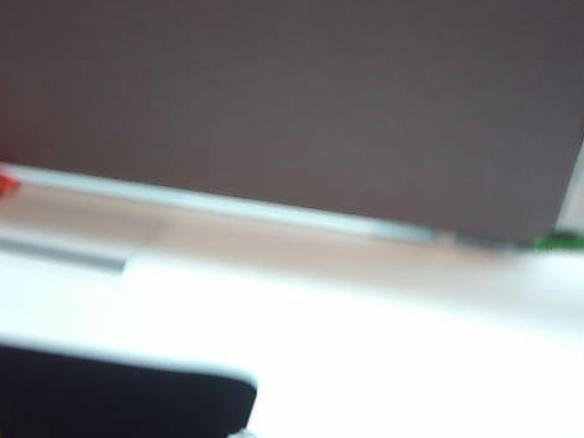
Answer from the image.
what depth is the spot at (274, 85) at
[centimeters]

Looks like 55.1 centimetres.

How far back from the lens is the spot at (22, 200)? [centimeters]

I'd say 69.7 centimetres.

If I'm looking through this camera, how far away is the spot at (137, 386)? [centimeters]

That's 44.8 centimetres.

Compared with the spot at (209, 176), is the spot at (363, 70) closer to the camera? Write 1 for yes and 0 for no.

1

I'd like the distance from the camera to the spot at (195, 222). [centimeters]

Around 65.5 centimetres.

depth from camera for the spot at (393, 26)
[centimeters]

It's 48.8 centimetres away.

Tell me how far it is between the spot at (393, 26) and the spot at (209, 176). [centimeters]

Looks like 26.7 centimetres.

